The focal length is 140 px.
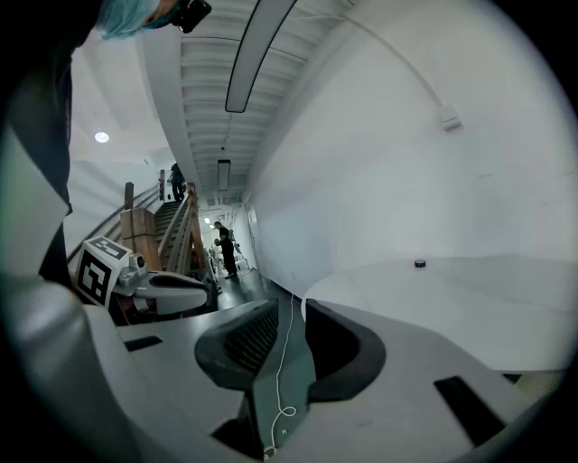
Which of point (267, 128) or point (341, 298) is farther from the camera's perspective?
point (267, 128)

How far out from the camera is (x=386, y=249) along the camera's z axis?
0.667 metres

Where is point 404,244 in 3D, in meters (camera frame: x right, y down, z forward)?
(0.578, 0.070, 0.577)

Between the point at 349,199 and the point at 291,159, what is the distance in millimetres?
848

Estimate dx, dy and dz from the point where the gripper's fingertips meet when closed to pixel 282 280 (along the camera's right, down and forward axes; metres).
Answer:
(-0.140, 0.777, 2.079)

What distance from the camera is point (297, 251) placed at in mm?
1573

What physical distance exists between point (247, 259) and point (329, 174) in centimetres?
415.5

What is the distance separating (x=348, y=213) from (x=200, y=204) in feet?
13.962

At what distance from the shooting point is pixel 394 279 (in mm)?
434

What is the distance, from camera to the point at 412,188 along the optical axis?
0.504 metres

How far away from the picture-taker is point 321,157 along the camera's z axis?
39.01 inches

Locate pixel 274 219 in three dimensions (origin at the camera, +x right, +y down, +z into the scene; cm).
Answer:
(-25.6, -17.5, 203.6)

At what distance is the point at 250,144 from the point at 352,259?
2291 millimetres

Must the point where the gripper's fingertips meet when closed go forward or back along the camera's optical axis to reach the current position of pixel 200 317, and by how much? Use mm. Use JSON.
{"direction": "back", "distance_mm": 43}

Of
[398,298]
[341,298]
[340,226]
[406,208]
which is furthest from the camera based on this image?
[340,226]

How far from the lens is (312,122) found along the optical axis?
978mm

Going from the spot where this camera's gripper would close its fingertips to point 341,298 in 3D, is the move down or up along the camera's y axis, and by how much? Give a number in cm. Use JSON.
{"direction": "down", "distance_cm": 17.9}

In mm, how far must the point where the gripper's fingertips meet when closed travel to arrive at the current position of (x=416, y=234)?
736

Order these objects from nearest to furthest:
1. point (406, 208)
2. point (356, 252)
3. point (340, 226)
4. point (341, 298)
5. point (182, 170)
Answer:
1. point (341, 298)
2. point (406, 208)
3. point (356, 252)
4. point (340, 226)
5. point (182, 170)

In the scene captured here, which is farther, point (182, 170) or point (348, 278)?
point (182, 170)

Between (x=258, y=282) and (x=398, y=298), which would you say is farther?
(x=258, y=282)

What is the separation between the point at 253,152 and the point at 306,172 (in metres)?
1.635

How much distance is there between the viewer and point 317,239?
121.2 cm

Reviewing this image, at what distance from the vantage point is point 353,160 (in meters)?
0.758

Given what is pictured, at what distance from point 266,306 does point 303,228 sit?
1.291 metres

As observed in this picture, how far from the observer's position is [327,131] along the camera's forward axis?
0.872 m

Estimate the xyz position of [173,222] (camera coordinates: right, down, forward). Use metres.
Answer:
(-1.244, -0.095, 1.183)
